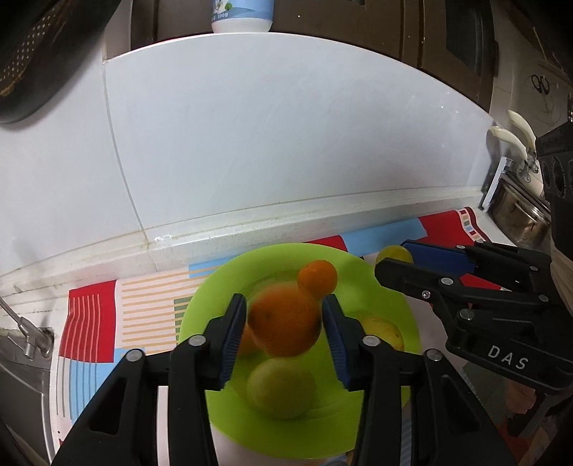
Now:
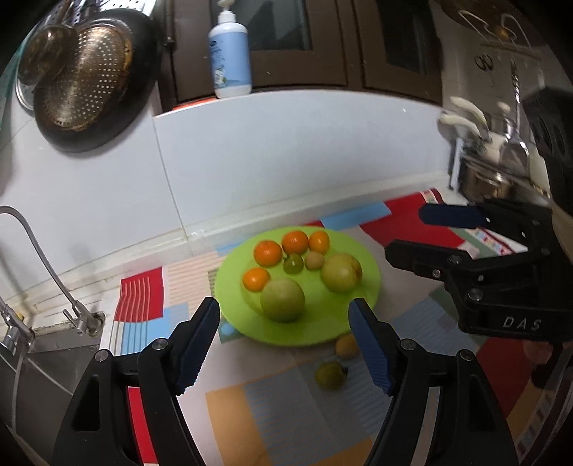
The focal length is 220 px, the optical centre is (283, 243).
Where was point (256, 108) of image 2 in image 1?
[274, 54]
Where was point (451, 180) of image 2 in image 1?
[483, 199]
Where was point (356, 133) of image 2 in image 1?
[408, 125]
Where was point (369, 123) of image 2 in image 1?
[424, 115]
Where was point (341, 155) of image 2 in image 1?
[383, 150]
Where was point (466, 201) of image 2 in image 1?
[495, 227]
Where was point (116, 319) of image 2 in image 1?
[62, 349]
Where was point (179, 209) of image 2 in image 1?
[137, 204]
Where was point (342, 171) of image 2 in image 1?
[380, 172]
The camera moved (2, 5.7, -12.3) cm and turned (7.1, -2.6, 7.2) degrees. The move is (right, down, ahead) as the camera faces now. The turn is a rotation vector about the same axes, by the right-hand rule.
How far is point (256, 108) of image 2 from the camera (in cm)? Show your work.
Match in image 1: (274, 54)
Lens distortion: too large to triangulate
Depth by eye ≈ 28.4 cm
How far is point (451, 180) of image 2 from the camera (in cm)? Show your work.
Match in image 1: (483, 199)
Lens distortion: too large to triangulate
Depth by eye ≈ 51.2 cm
